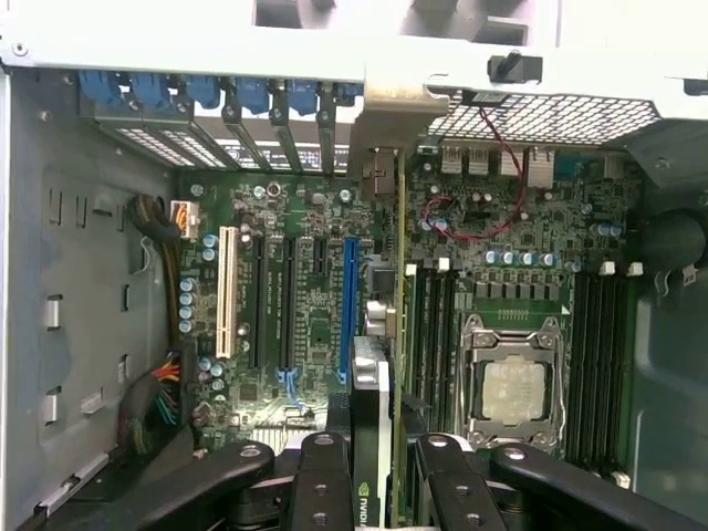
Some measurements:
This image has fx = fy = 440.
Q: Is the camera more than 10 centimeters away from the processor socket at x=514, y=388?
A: yes
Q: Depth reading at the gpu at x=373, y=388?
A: 12.8 centimeters
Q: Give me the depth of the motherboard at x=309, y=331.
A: 30.0 centimeters
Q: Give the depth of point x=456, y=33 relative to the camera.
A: 31.5 centimeters
